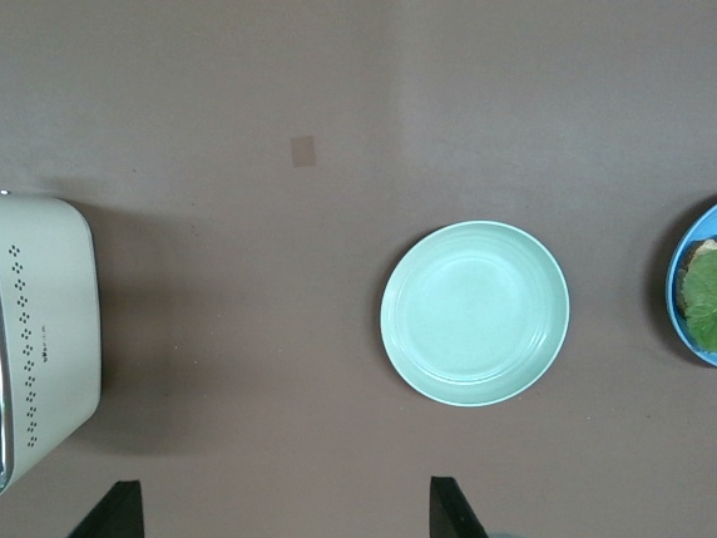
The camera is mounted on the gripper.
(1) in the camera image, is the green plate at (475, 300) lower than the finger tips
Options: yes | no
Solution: no
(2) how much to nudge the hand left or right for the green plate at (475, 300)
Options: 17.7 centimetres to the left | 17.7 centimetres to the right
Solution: 17.7 centimetres to the right
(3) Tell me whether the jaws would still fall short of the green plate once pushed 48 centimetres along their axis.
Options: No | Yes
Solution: No
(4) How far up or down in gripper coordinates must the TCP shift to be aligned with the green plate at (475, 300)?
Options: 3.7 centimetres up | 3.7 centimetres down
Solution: 3.7 centimetres up
